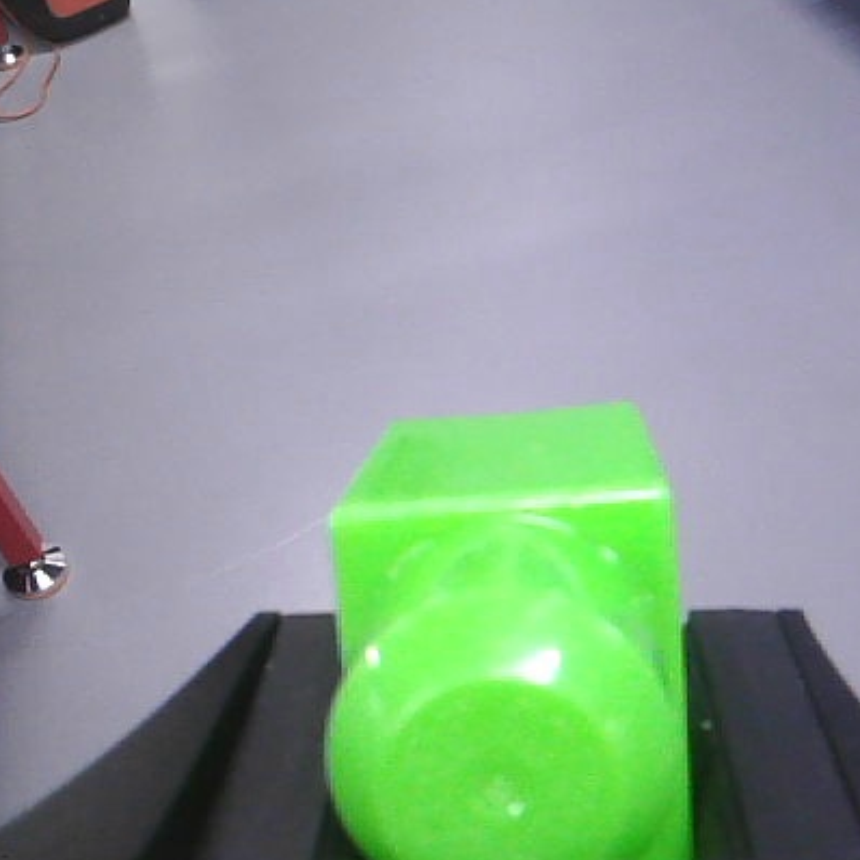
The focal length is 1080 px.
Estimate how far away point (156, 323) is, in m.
1.719
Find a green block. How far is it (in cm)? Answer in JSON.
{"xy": [508, 766], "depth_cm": 9.0}
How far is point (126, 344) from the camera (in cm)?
168.6
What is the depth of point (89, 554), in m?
1.425
